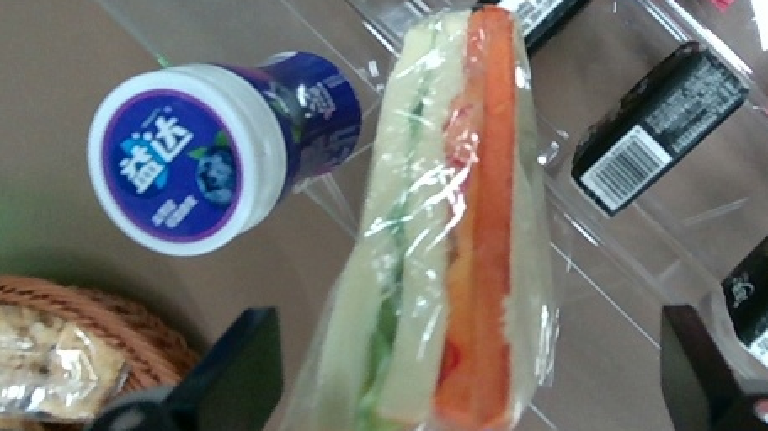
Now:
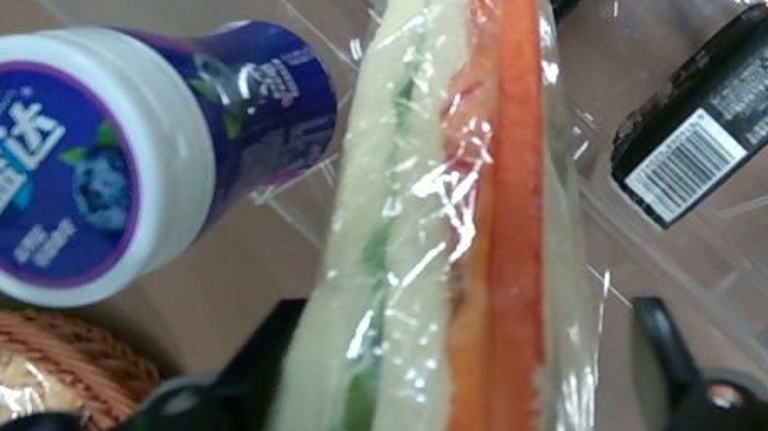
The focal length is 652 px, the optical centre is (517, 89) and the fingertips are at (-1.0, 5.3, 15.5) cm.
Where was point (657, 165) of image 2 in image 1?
[605, 167]
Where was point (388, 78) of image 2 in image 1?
[405, 100]
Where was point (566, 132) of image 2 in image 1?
[535, 140]
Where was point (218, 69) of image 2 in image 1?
[283, 92]
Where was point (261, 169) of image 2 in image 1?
[310, 164]
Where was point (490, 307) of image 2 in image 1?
[475, 257]
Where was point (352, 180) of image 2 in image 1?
[379, 173]
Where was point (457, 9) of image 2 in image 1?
[455, 50]
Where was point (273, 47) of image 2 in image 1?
[316, 74]
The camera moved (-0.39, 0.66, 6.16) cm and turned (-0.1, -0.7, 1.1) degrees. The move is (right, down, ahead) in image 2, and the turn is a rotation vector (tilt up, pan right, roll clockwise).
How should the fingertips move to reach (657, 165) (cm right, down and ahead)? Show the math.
Same point in image 1: (605, 167)
Lens distortion: small
With the camera's turn undone = (605, 167) rotated by (0.1, 0.7, -1.1) degrees = (615, 164)
Shift in x = 615 - 657 = -42 px
Pixels from centre = 615 - 517 = 98 px
Depth = (focal length * move right - pixels from centre * move ahead) / shift = (652 * (-0.39) - 98 * 6.16) / (-42) = (-254.28 - 603.68) / (-42) = -857.96 / (-42) = 20.4 cm
Right of the camera = (x - centre x) * depth / focal length = (657 - 517) * 20.4 / 652 = 4.4 cm
Down from the camera = (y - centre y) * depth / focal length = (165 - 89) * 20.4 / 652 = 2.4 cm
From the fingertips = (right, down, depth) - fingertips = (4.4, 2.4, 20.4) - (-1.0, 5.3, 15.5) = (5.4, -2.9, 4.9) cm
Would closing now pinch that exact spot? no
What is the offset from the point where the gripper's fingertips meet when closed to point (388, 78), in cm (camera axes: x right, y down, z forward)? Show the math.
Same point in image 1: (405, 100)
Lens distortion: small
With the camera's turn undone = (405, 100) rotated by (0.1, 0.7, -1.1) degrees = (413, 101)
Shift in x = 413 - 388 = 25 px
Pixels from centre = 413 - 517 = -104 px
Depth = (focal length * move right - pixels from centre * move ahead) / shift = (652 * (-0.39) - (-104) * 6.16) / 25 = (-254.28 - (-640.64)) / 25 = 386.36 / 25 = 15.5 cm
Right of the camera = (x - centre x) * depth / focal length = (388 - 517) * 15.5 / 652 = -3.1 cm
Down from the camera = (y - centre y) * depth / focal length = (78 - 89) * 15.5 / 652 = -0.3 cm
From the fingertips = (right, down, depth) - fingertips = (-3.1, -0.3, 15.5) - (-1.0, 5.3, 15.5) = (-2.1, -5.6, 0.0) cm
Would closing now pinch that exact spot? no
